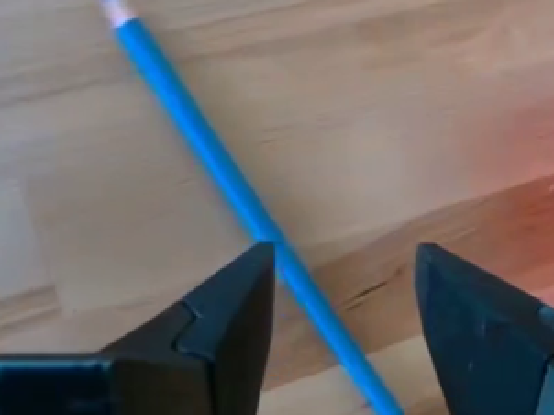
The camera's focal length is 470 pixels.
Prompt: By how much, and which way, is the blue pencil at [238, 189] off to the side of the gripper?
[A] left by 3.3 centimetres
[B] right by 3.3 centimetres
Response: A

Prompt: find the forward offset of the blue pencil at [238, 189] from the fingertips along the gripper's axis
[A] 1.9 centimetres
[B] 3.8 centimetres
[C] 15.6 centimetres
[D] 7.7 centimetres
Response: B

